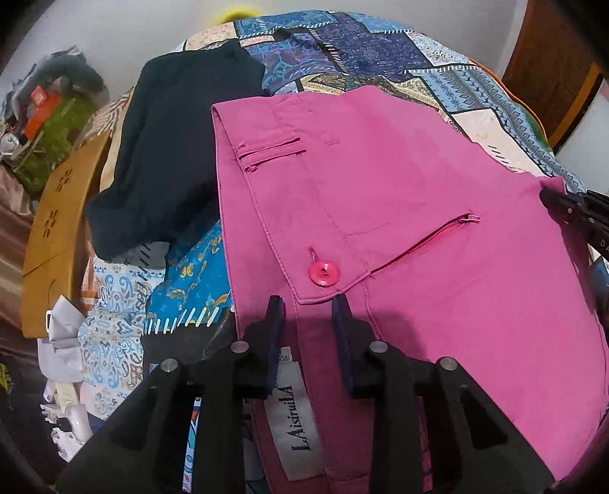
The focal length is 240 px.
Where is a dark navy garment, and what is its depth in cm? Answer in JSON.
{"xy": [171, 152], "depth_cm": 19.4}
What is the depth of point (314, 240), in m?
0.130
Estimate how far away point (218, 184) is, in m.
0.143
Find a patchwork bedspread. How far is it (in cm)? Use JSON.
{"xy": [381, 49], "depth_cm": 34.5}
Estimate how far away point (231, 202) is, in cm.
13.8
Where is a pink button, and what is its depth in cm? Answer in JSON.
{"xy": [324, 273], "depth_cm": 11.9}
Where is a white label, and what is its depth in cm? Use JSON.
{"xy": [297, 437], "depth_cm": 7.5}
